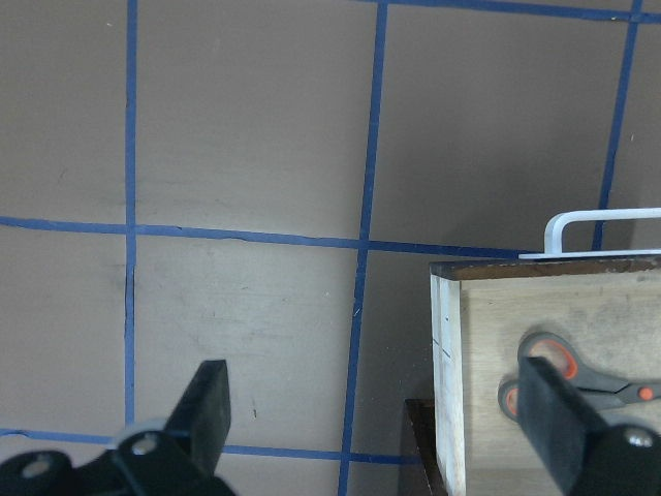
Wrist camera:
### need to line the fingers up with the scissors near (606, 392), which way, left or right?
Should be right.

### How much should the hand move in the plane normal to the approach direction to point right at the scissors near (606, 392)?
Move 20.4 cm right and 12.7 cm down.

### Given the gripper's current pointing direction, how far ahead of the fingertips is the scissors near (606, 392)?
21.9 cm ahead.

